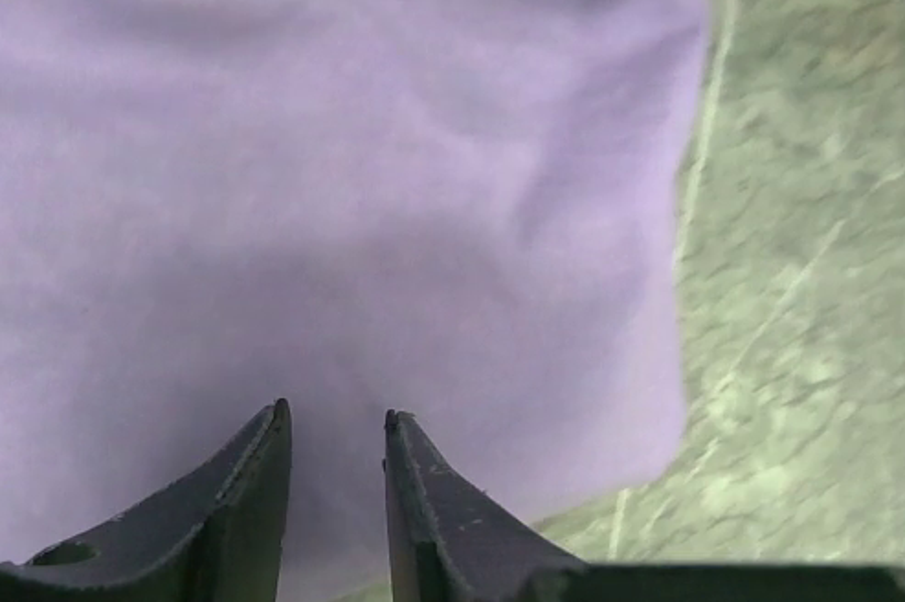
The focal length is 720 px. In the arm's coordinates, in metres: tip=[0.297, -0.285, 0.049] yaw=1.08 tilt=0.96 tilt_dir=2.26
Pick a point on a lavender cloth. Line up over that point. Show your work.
Lavender cloth: at (144, 167)
Spot straight below the gripper: (304, 414)
Offset right in the picture ≈ -0.035 m
Offset up in the picture ≈ 0.051 m
Picture right, in the arm's axes = (cos(yaw), sin(yaw)) = (cos(1.08), sin(1.08)) = (0.471, 0.882)
Picture up, in the arm's axes = (-sin(yaw), cos(yaw)) = (-0.882, 0.471)
Move = offset right * picture right + offset up * picture up = -0.035 * (0.471, 0.882) + 0.051 * (-0.882, 0.471) = (-0.061, -0.007) m
Target = tip + move = (0.297, -0.285) + (-0.061, -0.007) = (0.236, -0.292) m
Length of the move = sqrt((-0.061)^2 + (-0.007)^2) = 0.061 m
Lined up before moving (within 0.02 m)? 0.061 >= 0.02, so no
